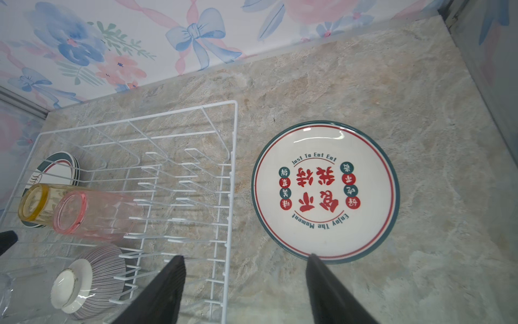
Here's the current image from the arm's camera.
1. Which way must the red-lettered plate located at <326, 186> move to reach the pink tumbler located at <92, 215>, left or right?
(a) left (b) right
(a) left
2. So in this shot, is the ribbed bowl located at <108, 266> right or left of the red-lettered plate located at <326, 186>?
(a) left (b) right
(a) left
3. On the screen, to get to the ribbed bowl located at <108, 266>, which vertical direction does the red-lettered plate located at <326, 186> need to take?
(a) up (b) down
(b) down
